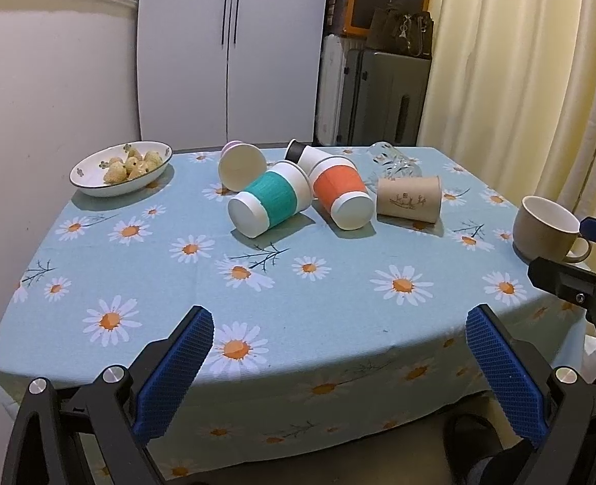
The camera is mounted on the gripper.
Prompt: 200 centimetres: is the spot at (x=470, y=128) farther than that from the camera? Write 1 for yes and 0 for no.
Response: 0

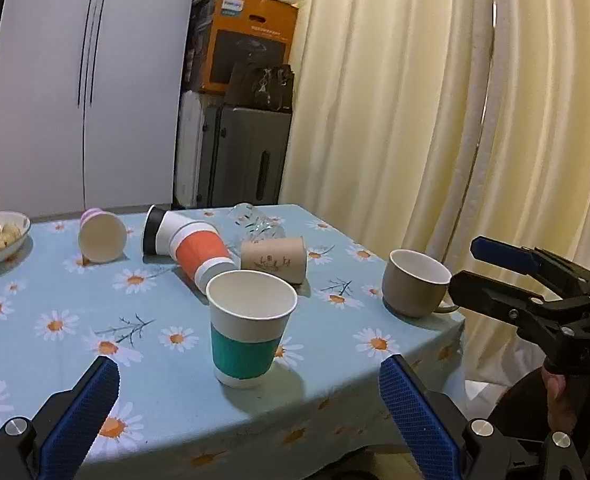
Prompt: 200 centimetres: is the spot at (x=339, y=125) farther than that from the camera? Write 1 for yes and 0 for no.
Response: 0

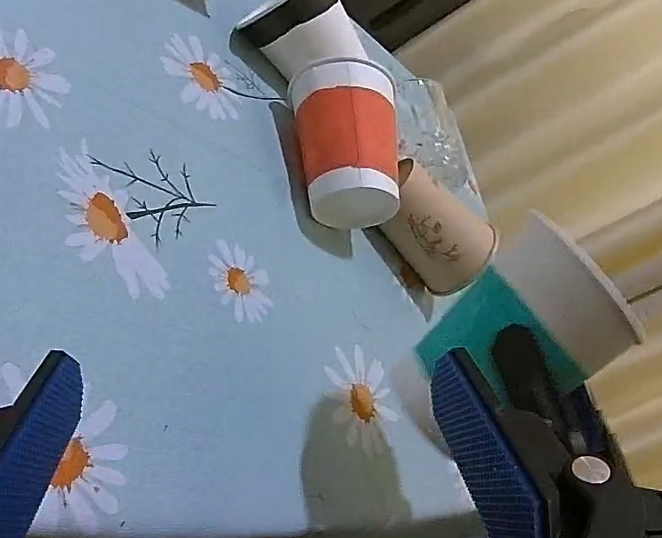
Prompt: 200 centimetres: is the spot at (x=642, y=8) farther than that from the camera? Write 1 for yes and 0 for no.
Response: 0

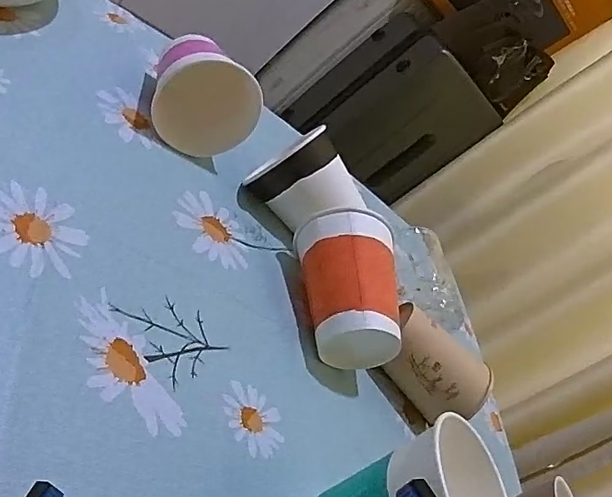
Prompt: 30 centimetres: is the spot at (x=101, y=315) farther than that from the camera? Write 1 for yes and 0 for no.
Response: 0

